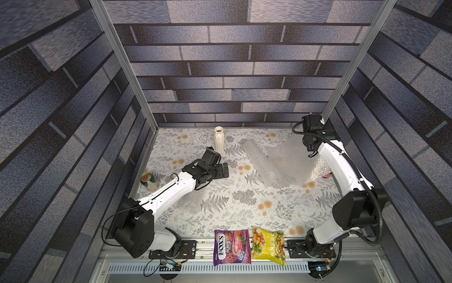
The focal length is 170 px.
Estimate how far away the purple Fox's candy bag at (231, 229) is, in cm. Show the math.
Edge pixels: (214, 229), (248, 229)
True size ≈ 15.8 cm
Apparent size = 248 − 214 = 34 px
Depth = focal length × true size / apparent size = 170 × 15.8 / 34 = 79.0 cm
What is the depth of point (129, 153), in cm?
95.8
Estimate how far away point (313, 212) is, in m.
0.86
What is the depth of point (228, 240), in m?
0.75
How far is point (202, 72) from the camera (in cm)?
96.5
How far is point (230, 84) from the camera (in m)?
1.02
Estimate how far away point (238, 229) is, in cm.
81.3
